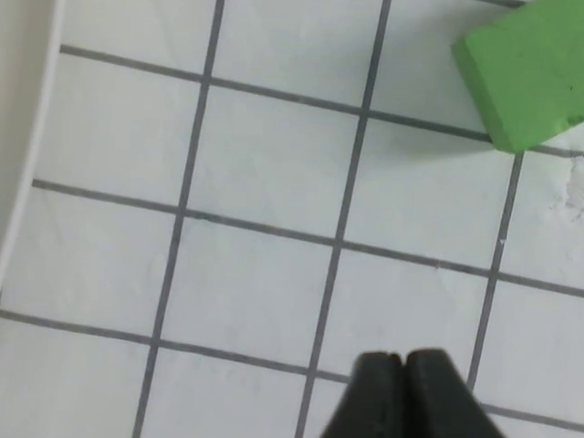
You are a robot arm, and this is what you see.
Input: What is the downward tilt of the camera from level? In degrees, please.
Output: 83°
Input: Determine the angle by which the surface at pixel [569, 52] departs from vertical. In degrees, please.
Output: 89°
